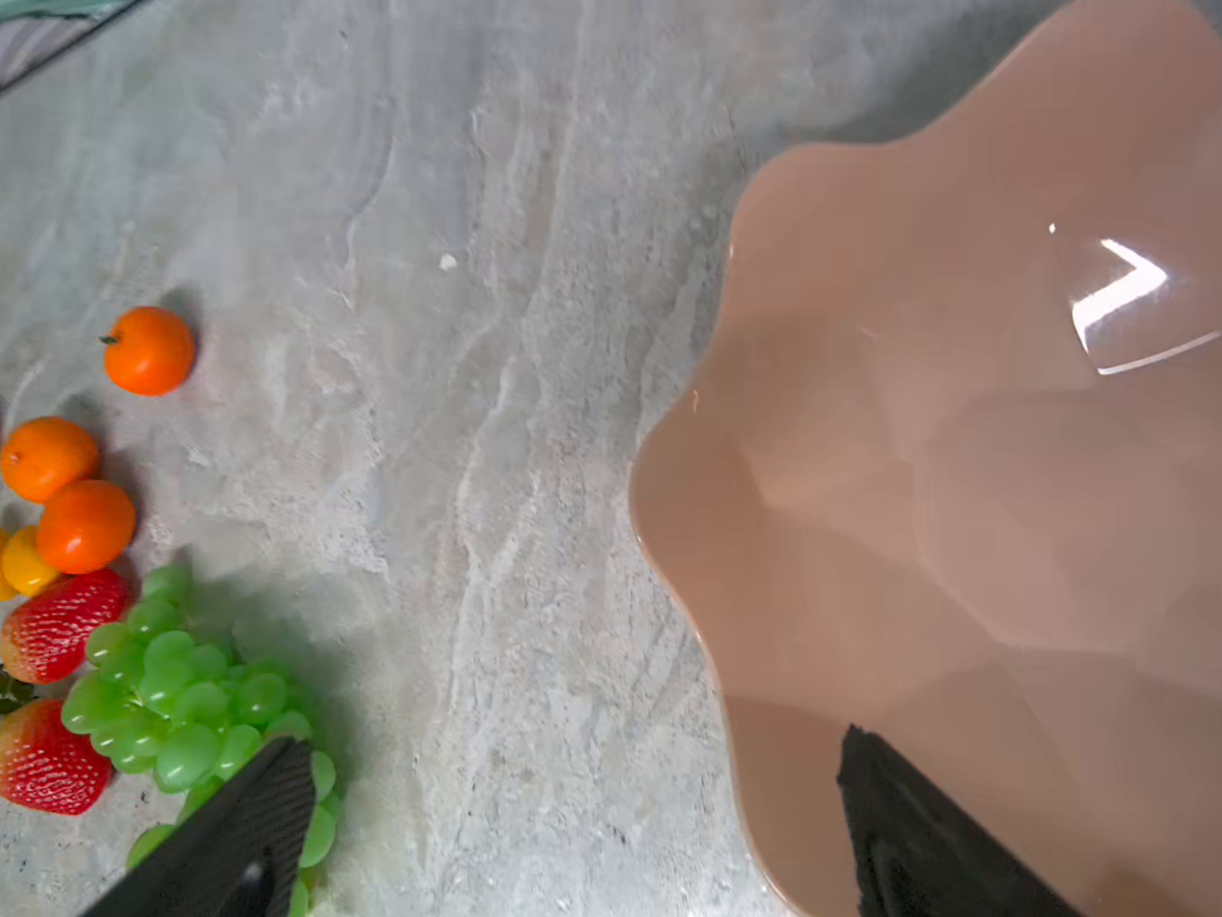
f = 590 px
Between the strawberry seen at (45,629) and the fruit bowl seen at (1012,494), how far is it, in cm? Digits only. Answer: 41.2
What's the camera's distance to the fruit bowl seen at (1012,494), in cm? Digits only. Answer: 20.5
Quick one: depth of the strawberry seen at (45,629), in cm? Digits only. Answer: 27.9
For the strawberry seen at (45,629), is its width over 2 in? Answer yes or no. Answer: No
